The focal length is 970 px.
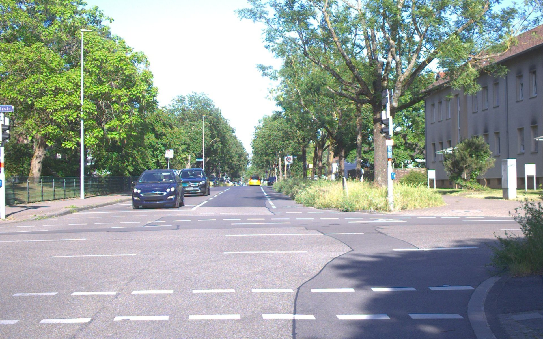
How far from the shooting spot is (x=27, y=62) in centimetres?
4886

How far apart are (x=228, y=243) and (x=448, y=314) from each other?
9086 millimetres

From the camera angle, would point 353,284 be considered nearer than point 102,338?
No

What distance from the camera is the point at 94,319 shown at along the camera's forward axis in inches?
374

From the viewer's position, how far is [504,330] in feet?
28.8

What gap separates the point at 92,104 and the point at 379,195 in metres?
22.9

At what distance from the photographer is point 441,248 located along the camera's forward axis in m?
17.2

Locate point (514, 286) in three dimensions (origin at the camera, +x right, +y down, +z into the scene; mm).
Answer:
(2900, 1411, 11455)

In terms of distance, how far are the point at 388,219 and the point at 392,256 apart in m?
10.2

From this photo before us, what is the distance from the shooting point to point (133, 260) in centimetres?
1549

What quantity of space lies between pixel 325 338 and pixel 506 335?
161 cm

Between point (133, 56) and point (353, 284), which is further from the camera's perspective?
point (133, 56)

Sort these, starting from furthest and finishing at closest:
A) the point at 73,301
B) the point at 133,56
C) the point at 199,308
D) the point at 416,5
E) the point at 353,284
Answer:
the point at 133,56 > the point at 416,5 > the point at 353,284 > the point at 73,301 > the point at 199,308

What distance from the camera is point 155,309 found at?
1010 cm

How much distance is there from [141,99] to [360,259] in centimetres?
3858

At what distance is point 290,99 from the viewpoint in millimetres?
71959

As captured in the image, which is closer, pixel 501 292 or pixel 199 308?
pixel 199 308

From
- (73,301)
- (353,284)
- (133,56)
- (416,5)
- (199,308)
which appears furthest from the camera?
(133,56)

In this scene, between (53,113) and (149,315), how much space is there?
41.6 metres

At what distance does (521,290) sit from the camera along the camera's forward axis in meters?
11.0

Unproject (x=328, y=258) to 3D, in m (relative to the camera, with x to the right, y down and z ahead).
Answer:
(0.93, 1.47, 15.48)

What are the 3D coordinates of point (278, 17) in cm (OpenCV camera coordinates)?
(33, -566, 3712)

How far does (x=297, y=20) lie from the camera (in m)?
35.7
